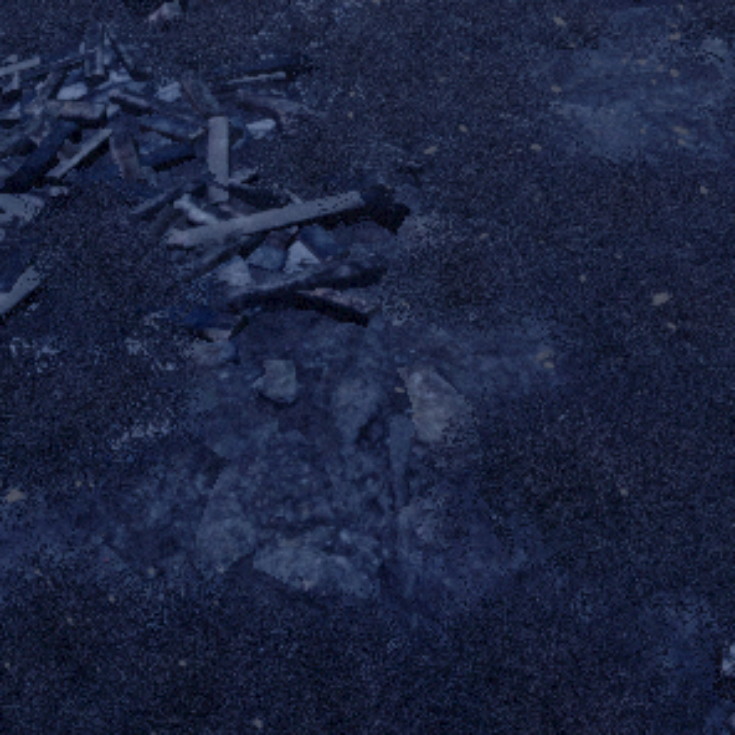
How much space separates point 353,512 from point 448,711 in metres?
1.13

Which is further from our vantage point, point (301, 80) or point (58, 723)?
point (301, 80)

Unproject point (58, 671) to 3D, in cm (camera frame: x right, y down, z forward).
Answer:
(-152, 146, 390)

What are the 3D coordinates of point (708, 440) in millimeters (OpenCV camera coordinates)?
(1804, 343, 4910)

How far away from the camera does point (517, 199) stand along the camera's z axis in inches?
238

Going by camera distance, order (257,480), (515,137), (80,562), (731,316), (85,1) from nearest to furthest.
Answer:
(80,562)
(257,480)
(731,316)
(515,137)
(85,1)

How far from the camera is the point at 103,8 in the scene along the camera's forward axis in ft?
29.3

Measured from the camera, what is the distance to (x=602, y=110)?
7212 millimetres

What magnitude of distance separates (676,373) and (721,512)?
93cm

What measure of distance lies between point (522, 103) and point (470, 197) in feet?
4.19

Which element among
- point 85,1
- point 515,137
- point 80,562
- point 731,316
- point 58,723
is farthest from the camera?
point 85,1

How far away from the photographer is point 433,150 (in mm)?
6687

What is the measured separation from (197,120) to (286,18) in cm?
189

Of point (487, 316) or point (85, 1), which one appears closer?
point (487, 316)

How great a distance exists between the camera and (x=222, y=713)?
370 cm

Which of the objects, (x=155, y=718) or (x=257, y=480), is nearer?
(x=155, y=718)

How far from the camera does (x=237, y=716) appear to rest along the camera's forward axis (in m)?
3.86

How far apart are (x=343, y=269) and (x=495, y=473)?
1.79 metres

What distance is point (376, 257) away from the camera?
5.82 meters

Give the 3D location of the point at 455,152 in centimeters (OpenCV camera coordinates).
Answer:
(68, -176, 647)

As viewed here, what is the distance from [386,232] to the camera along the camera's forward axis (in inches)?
247

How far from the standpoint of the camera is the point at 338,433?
5096mm

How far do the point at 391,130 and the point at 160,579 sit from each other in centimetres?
407
